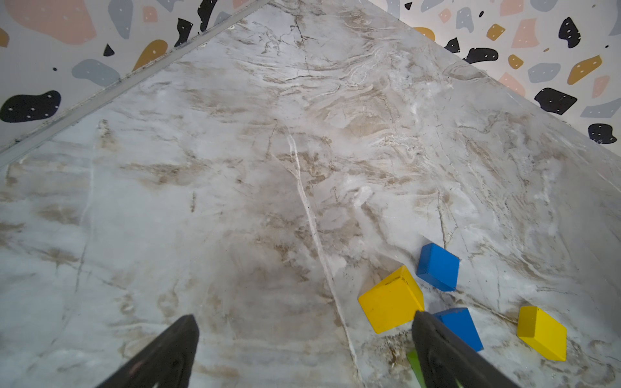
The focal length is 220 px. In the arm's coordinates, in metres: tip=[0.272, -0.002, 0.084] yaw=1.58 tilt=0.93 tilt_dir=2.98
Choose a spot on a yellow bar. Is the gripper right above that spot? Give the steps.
Yellow bar: at (390, 302)
Spot straight below the gripper: (281, 325)
Gap right in the picture ≈ 0.083 m
Gap up in the picture ≈ 0.014 m
Picture right, in the arm's axes = (cos(yaw), sin(yaw)) = (cos(1.58), sin(1.58)) = (-0.009, 1.000)
Picture up, in the arm's axes = (-sin(yaw), cos(yaw)) = (-1.000, -0.009)
Move = gap right × picture right + gap up × picture up = 0.083 × (-0.009, 1.000) + 0.014 × (-1.000, -0.009) = (-0.015, 0.083) m
New position = tip + move = (0.272, -0.002) + (-0.015, 0.083) = (0.257, 0.081) m
Distance to move = √((-0.015)² + 0.083²) = 0.084 m
Lined up (within 0.02 m)? 0.084 ≥ 0.02, so no
